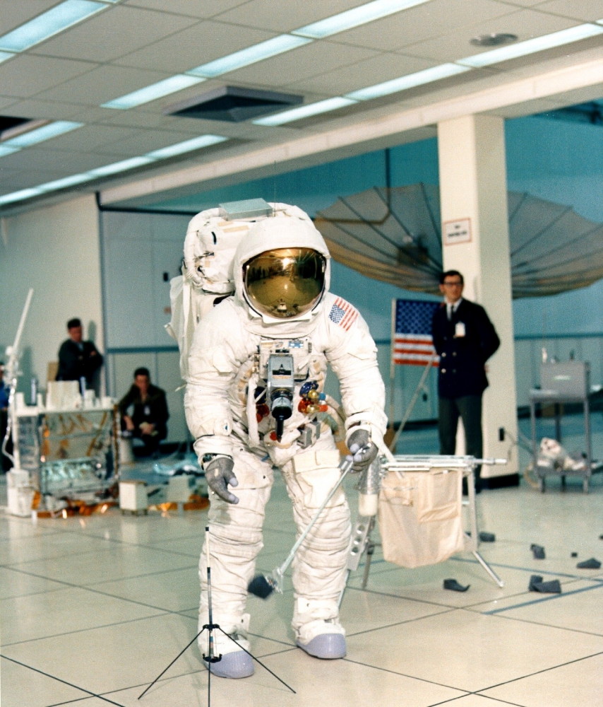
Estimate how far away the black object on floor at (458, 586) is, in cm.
446.5
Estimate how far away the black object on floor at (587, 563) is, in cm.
474.2
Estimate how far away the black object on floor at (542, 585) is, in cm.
430.5
